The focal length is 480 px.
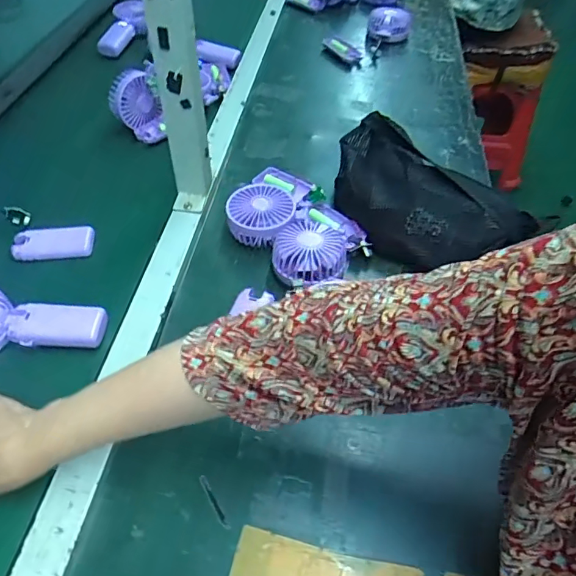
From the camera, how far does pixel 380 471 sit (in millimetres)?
467

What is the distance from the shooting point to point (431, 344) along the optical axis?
266 millimetres

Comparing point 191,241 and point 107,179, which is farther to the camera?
point 107,179

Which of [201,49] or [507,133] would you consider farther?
[507,133]

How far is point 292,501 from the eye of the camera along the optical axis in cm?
41.9

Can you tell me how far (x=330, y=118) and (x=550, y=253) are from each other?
675mm

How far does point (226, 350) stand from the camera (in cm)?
33.6

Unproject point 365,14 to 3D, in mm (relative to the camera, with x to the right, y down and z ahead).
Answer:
(182, -640, 1133)

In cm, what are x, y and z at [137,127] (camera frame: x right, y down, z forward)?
(-24.6, -26.3, 79.1)

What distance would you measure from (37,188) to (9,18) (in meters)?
0.692

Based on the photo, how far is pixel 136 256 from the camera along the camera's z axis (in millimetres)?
1075

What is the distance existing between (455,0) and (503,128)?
2.117 ft

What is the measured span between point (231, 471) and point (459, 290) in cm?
27.9

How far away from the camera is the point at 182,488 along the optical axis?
0.424m

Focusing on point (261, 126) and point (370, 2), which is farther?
point (370, 2)

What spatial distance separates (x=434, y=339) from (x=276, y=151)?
573 millimetres

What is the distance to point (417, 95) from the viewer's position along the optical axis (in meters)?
0.887

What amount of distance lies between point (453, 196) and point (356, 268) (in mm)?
145

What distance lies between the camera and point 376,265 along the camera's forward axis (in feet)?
2.043

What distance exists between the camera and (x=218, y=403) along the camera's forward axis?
0.350m

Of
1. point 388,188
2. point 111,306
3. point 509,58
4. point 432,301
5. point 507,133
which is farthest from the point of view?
point 507,133

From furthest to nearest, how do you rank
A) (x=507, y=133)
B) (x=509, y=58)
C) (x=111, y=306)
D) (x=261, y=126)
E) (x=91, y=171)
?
(x=507, y=133), (x=509, y=58), (x=111, y=306), (x=91, y=171), (x=261, y=126)

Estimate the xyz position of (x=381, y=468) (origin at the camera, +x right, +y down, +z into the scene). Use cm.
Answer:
(9.0, 17.5, 46.7)
